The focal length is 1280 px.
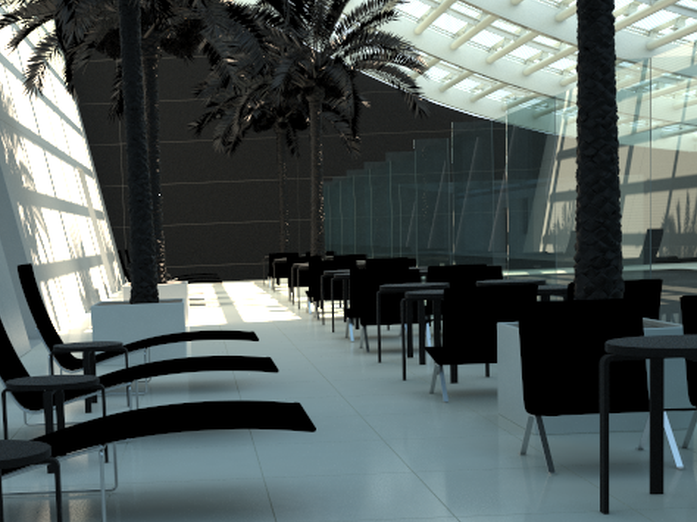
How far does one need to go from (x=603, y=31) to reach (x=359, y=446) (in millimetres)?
3133

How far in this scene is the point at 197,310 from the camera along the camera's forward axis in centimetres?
2337

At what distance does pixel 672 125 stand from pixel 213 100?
16773 millimetres

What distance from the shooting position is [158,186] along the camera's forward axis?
19.8m

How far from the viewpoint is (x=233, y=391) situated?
10.9 metres

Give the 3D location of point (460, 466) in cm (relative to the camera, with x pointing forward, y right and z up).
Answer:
(716, 62, -115)

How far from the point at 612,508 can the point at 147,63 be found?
14970 millimetres

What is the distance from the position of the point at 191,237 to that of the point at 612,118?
100ft

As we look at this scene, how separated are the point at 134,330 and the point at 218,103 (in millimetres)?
13619

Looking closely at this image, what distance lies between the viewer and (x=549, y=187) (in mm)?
14006

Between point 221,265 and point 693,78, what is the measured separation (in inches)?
1150

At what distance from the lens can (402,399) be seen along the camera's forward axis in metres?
10.1

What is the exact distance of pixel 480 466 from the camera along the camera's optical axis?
23.5ft

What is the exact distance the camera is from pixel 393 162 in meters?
22.4

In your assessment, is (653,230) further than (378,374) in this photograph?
No

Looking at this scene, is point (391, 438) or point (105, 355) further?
point (105, 355)

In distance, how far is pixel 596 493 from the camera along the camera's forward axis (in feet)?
20.9

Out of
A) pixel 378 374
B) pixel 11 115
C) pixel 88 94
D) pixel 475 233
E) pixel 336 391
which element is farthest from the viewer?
pixel 88 94

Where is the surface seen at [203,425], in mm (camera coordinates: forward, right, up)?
(5789, -659, -751)

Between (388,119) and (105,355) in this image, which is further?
(388,119)

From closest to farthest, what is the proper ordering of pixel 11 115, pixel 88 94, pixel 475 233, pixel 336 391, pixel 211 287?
pixel 336 391 → pixel 475 233 → pixel 11 115 → pixel 211 287 → pixel 88 94

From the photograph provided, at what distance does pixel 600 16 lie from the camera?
874 cm

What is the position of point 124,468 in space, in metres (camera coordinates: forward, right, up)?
(7.30, -1.30, -1.20)
